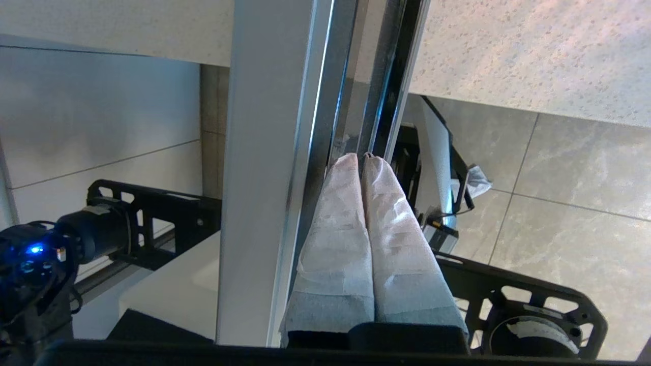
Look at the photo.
Less than 400 millimetres from the camera: is that where the spot at pixel (67, 206) is? (yes/no)
no
The spot at pixel (97, 242) is how far from the camera?
Estimated at 470 millimetres.
The spot at pixel (467, 234) or the spot at pixel (465, 174), farther from camera?
The spot at pixel (467, 234) is farther.
Depth reading at the spot at pixel (167, 205)?
Depth: 512 millimetres.
Which is farther out, the spot at pixel (501, 129) or the spot at pixel (490, 286)?
The spot at pixel (501, 129) is further.
